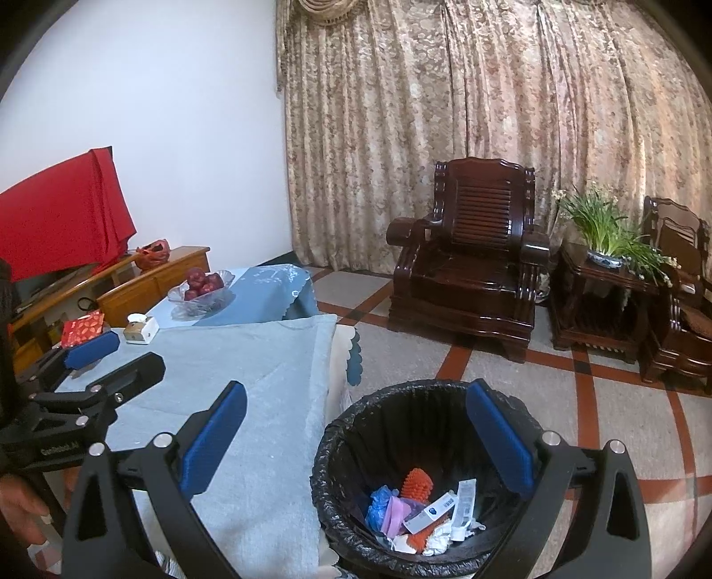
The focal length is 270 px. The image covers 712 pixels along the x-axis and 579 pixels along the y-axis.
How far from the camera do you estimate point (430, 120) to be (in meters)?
1.666

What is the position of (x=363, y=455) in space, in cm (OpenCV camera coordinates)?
(1.3, 26.2, 42.1)

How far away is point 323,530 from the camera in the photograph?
10.35 inches

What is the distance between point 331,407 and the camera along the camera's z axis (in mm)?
474

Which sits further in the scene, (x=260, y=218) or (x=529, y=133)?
(x=260, y=218)

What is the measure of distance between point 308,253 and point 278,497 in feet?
8.809

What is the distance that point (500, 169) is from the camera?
147.6 centimetres

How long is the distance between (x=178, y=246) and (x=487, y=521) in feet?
7.467

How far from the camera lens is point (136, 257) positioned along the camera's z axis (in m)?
1.229

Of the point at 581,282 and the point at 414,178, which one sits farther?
the point at 414,178

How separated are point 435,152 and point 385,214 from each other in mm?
711

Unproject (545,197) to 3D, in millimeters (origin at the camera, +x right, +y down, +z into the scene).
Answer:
(1314, -735, 1463)

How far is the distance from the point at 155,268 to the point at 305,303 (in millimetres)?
971

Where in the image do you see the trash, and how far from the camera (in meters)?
[426,515], 0.346 meters

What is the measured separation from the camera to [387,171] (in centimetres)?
208.6

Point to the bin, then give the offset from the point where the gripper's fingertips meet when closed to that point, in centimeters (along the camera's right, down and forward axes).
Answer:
(426, 480), offset (13.7, 30.9, 31.2)

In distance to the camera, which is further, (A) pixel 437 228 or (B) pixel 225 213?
(B) pixel 225 213

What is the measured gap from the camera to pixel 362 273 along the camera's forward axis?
2.536 metres

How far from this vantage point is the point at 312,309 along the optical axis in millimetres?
1383
